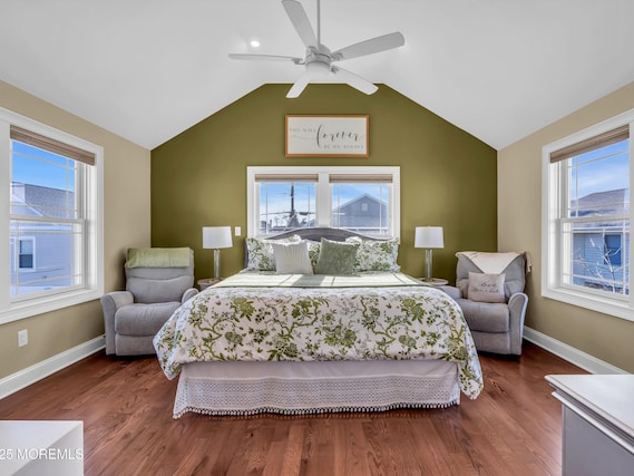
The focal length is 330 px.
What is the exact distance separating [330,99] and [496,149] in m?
2.33

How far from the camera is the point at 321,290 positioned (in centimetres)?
243

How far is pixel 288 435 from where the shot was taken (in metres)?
1.97

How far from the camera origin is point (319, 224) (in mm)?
4463

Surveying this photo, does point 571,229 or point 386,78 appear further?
point 386,78

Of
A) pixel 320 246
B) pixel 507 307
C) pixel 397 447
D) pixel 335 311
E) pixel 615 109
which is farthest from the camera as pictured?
pixel 320 246

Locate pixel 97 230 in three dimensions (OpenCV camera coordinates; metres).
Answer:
(-2.28, -0.08, 3.53)

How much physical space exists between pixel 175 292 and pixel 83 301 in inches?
32.6

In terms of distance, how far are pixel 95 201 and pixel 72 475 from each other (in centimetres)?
322

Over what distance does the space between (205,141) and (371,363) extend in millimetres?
3596

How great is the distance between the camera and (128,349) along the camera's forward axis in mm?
3181

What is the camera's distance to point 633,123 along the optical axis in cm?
245

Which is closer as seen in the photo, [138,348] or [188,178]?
[138,348]

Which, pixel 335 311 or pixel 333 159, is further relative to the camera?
pixel 333 159

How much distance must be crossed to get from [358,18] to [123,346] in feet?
12.2

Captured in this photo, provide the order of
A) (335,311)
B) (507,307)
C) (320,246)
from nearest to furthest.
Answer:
(335,311) → (507,307) → (320,246)

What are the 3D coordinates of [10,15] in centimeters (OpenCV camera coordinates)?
(-201, -146, 224)

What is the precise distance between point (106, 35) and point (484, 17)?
9.86 ft

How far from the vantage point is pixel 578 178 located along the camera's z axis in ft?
10.5

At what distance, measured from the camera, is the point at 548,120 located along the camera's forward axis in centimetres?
333

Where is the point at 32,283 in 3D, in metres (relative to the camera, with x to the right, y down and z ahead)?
(-2.47, 0.40, 2.97)

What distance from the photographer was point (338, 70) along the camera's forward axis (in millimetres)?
2673

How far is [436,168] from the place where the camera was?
14.4ft
